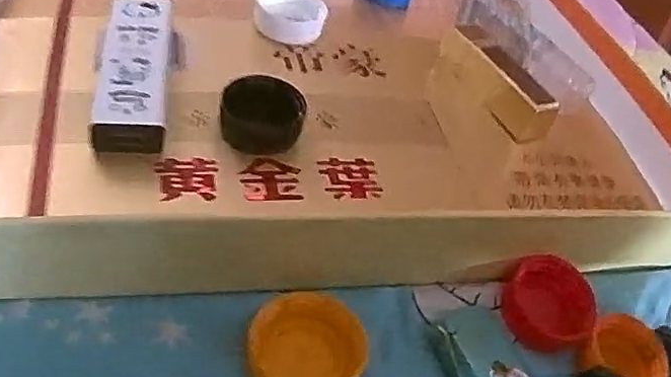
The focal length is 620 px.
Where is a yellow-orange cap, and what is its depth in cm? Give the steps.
Pixel: (306, 349)
Edges: (243, 351), (368, 351)
Span in the image = 368 - 243 = 125 px
Physical span ≈ 3.2 cm
Depth = focal length · physical span / span in the image = 620 · 3.2 / 125 = 15.9 cm
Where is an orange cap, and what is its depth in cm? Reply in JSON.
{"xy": [627, 351], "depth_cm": 16.9}
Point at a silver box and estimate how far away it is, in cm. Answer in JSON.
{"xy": [136, 71], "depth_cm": 20.7}
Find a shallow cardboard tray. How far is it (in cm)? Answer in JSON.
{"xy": [303, 244], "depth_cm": 16.0}
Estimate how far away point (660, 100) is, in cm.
24.1
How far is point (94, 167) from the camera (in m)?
0.194
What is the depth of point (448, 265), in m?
0.179
